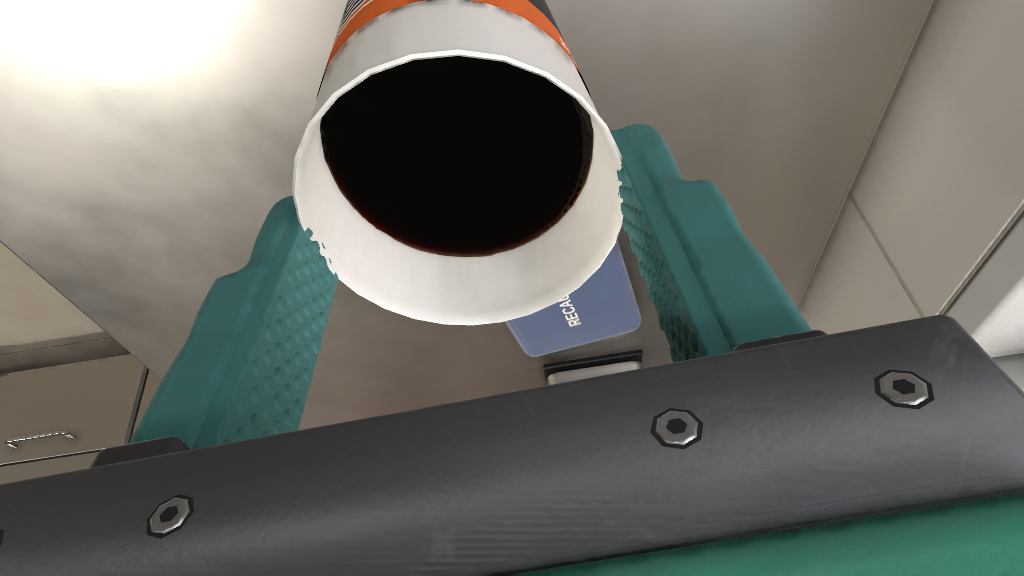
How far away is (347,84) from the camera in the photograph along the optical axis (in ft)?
0.362

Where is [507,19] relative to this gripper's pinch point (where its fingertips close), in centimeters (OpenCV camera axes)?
(0.9, -3.1, -2.7)

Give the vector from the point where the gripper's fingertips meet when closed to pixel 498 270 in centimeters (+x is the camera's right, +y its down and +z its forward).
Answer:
(0.6, 1.6, 2.8)

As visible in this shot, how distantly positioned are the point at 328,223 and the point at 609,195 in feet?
0.215

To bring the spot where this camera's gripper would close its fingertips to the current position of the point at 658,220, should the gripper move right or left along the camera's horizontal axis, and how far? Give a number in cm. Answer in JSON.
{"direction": "right", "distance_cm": 3.6}

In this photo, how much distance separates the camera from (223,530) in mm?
61

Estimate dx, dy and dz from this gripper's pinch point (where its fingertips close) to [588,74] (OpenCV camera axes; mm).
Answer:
(55, -104, 223)

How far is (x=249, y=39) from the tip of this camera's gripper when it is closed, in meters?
0.248

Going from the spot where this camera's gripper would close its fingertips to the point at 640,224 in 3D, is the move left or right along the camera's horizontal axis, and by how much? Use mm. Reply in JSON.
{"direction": "right", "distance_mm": 34}

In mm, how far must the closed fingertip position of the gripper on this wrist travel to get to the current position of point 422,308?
34

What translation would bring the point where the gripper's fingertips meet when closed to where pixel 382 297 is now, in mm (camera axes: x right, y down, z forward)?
(-23, 24, 11)

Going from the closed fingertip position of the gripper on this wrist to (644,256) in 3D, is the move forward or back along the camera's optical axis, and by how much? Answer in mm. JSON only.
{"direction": "back", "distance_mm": 30}

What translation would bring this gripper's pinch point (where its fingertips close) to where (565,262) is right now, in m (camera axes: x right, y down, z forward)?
(0.024, 0.014, 0.017)

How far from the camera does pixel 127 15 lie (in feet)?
1.040

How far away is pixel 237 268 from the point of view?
18.73 inches

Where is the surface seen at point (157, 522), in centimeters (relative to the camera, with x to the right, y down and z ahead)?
(-3.5, 2.3, 6.3)

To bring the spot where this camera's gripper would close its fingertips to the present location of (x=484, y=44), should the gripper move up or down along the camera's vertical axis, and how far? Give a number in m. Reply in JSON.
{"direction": "up", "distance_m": 0.022}

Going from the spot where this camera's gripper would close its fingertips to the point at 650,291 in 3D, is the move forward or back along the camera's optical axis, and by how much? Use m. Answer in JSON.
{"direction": "back", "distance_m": 0.030}

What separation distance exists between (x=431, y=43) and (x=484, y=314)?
79 mm

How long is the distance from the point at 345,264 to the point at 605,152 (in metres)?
0.066
